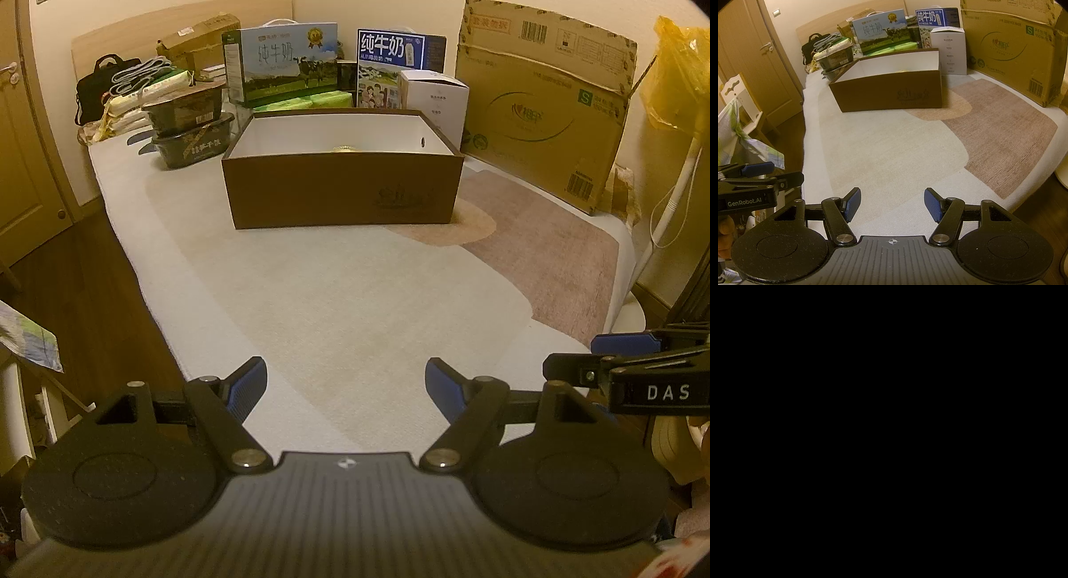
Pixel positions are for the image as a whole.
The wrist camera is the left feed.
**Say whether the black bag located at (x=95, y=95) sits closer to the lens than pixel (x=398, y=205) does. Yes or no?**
no

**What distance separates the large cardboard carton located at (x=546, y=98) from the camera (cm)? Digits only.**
51.0

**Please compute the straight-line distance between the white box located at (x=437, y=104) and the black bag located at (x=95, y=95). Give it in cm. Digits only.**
148.4

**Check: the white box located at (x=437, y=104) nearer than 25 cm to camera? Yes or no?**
no

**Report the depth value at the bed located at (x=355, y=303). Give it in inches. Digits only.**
15.4

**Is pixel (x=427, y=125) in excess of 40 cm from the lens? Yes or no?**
yes

